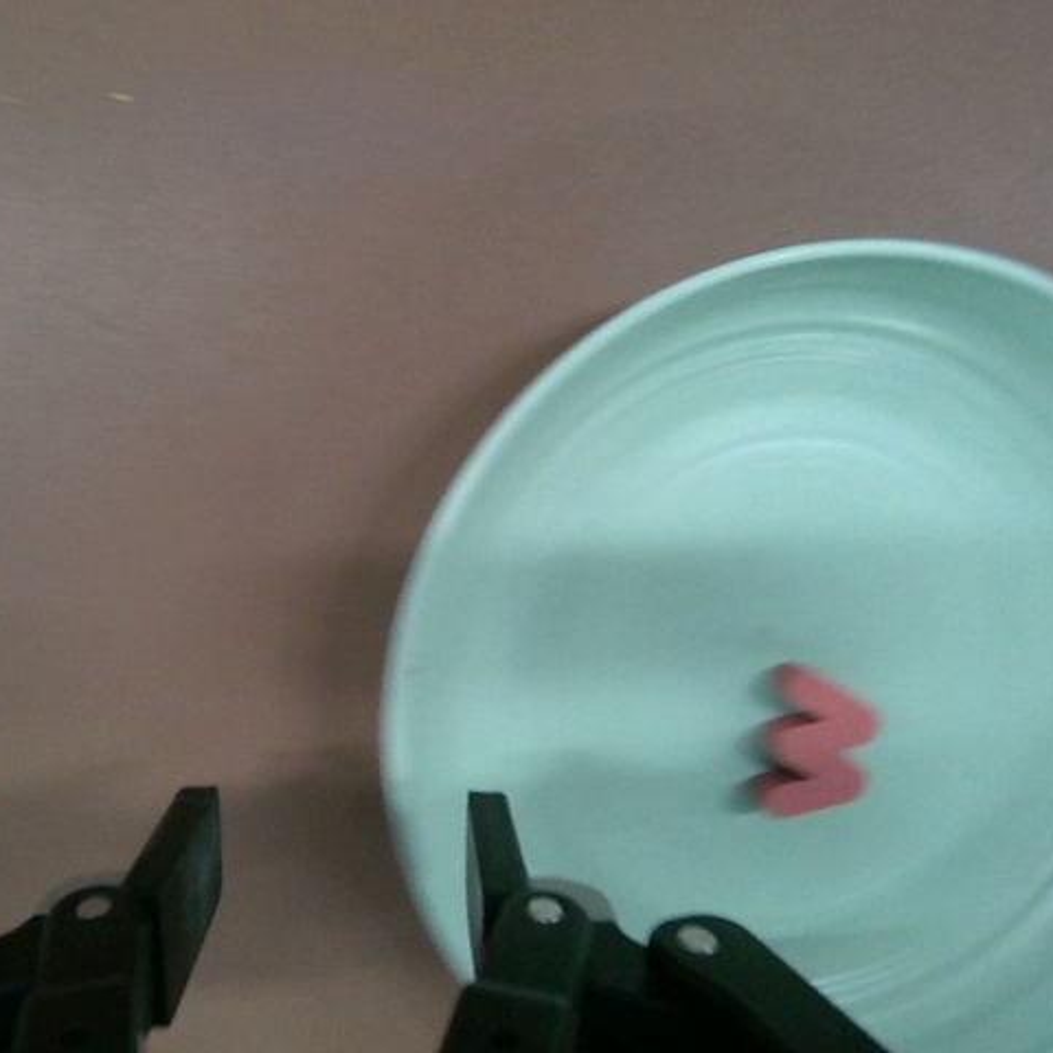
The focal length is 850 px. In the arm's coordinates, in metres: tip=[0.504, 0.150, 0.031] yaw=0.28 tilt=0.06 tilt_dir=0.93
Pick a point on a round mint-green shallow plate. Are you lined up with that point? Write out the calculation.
Round mint-green shallow plate: pixel (819, 459)
Where the gripper would land: (347, 769)
Offset right in the picture ~ 0.111 m
Offset up in the picture ~ 0.072 m
Picture right, in the arm's axes = (cos(yaw), sin(yaw)) = (cos(0.28), sin(0.28)) = (0.961, 0.276)
Picture up, in the arm's axes = (-sin(yaw), cos(yaw)) = (-0.276, 0.961)
Move = offset right * picture right + offset up * picture up = 0.111 * (0.961, 0.276) + 0.072 * (-0.276, 0.961) = (0.087, 0.100) m
New position = tip + move = (0.504, 0.150) + (0.087, 0.100) = (0.591, 0.250) m
Distance to move = sqrt(0.087**2 + 0.100**2) = 0.133 m
Lined up (within 0.02 m)? 0.133 >= 0.02, so no
